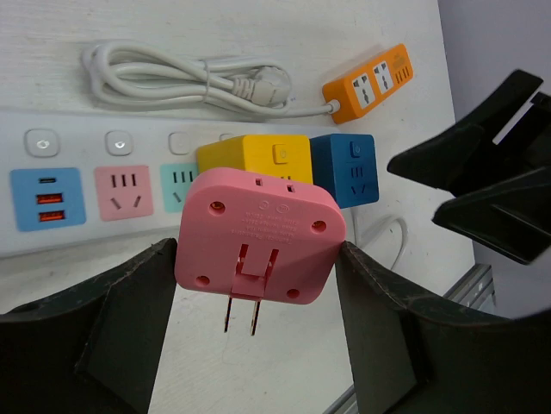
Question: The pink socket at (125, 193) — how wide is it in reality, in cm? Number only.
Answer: 3.3

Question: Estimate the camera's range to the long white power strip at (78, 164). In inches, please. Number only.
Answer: 7.8

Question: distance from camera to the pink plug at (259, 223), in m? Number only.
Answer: 0.127

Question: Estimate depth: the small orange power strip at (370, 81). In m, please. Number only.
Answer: 0.394

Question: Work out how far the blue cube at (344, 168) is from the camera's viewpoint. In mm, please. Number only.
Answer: 267

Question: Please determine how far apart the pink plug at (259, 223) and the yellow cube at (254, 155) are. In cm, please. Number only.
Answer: 9.1

